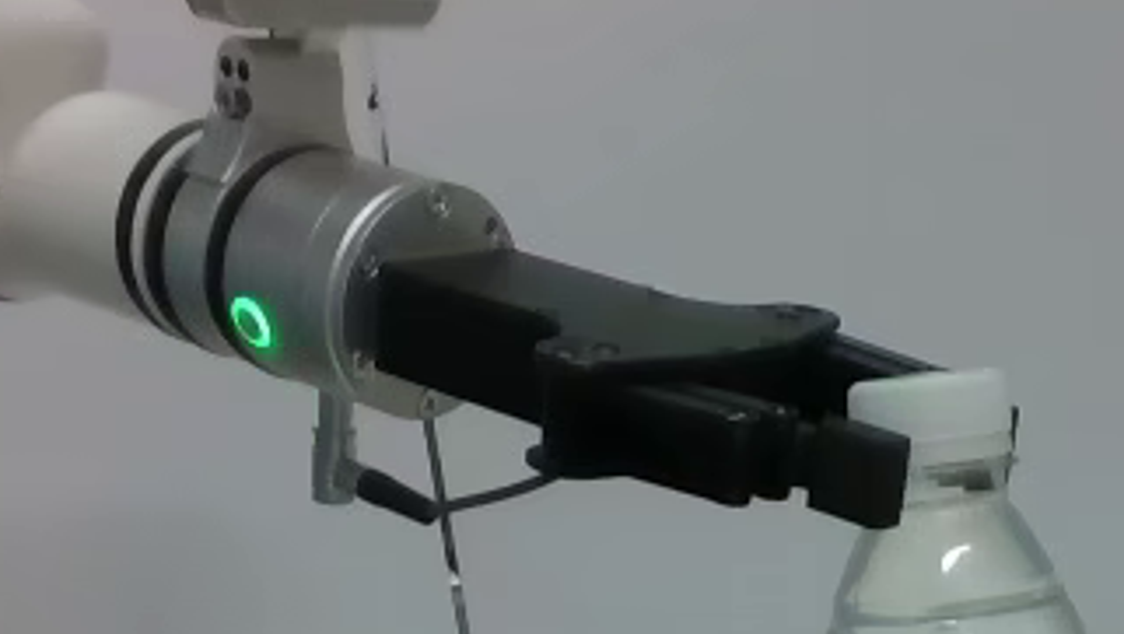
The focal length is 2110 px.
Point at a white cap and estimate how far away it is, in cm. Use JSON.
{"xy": [954, 415], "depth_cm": 40.2}
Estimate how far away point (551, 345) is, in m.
0.407
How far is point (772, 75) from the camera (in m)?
0.863
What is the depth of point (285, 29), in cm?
46.4
